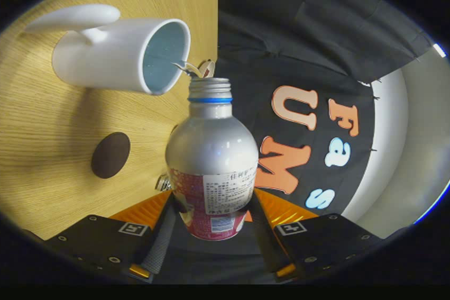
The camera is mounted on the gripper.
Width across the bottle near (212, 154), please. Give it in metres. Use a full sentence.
The real width of the bottle near (212, 154) is roughly 0.061 metres.

